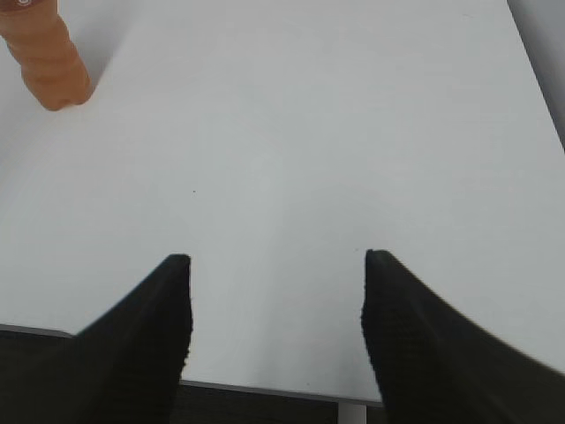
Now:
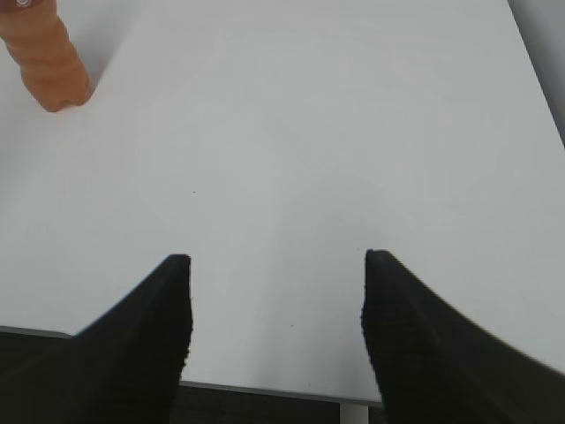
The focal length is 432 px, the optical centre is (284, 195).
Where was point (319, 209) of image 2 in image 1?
[318, 210]
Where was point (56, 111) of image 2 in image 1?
[56, 110]
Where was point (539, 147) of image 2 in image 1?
[538, 149]
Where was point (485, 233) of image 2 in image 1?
[483, 234]
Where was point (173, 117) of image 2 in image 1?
[173, 117]
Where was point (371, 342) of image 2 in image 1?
on the gripper
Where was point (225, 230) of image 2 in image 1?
[225, 231]
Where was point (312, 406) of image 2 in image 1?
[311, 406]
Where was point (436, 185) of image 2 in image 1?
[435, 187]
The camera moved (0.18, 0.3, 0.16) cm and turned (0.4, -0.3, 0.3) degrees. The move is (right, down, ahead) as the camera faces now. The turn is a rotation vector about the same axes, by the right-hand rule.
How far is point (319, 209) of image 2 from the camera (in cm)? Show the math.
Match in image 1: (318, 210)
Lens distortion: small
With the camera's turn undone = (318, 210) rotated by (-0.4, 0.3, -0.3) degrees = (320, 213)
Shift in y = 213 − 209 = 4 px, too small to triangulate
Depth ≈ 39.8 cm
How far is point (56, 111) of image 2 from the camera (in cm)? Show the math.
Match in image 1: (56, 110)
Lens distortion: small
With the camera's turn undone = (56, 110) rotated by (-0.4, 0.3, -0.3) degrees = (59, 115)
Shift in y = 115 − 111 = 4 px, too small to triangulate
Depth ≈ 45.6 cm
